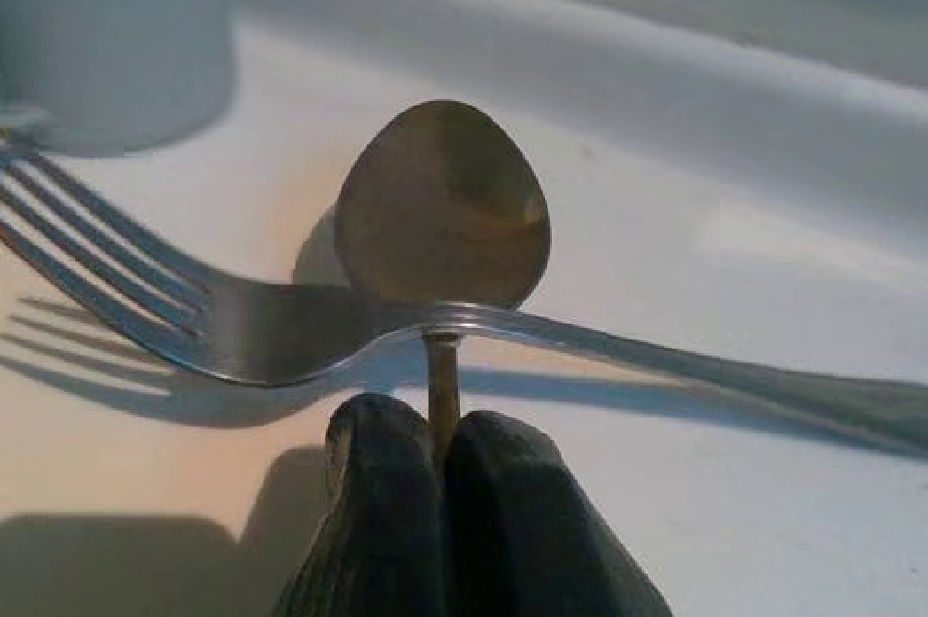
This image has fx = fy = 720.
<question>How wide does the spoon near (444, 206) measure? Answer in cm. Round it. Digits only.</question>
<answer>4</answer>
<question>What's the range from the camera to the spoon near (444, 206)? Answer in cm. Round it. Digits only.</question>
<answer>14</answer>
